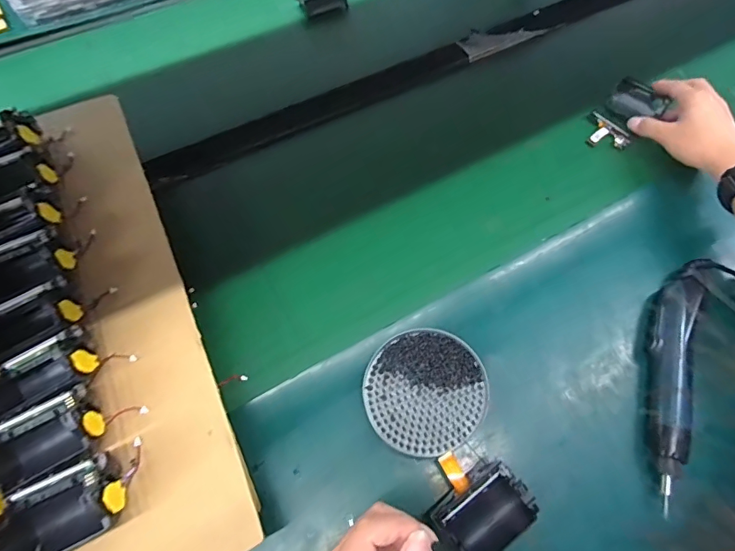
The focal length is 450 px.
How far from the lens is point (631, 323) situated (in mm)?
444

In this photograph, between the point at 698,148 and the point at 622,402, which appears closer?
the point at 622,402

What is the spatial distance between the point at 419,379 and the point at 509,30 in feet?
1.790

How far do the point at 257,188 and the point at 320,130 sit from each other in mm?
118

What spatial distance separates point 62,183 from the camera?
492 millimetres

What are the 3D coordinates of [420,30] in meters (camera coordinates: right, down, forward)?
(0.096, -0.429, 0.784)

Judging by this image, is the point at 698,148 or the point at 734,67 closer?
the point at 698,148

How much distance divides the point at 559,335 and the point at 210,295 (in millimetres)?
372

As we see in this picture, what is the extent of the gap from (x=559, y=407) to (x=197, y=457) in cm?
32.6

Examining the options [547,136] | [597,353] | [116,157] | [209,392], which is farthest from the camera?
[547,136]

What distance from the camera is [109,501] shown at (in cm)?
33.5

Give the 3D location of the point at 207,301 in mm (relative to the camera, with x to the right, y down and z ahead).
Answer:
(-167, 28, 494)

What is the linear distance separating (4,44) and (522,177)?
74.6 cm

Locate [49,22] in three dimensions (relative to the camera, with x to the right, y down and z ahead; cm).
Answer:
(-45.4, -36.4, 69.4)

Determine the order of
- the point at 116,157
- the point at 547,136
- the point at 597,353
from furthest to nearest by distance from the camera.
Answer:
the point at 547,136
the point at 116,157
the point at 597,353

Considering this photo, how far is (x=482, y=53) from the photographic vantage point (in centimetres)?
65.1

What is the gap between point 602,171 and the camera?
53.8 centimetres

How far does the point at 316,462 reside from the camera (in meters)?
0.410

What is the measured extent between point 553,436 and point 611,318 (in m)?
0.138

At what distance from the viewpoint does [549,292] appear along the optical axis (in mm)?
465

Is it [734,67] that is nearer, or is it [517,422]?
[517,422]

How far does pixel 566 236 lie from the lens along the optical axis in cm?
48.8

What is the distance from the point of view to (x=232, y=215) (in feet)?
1.790
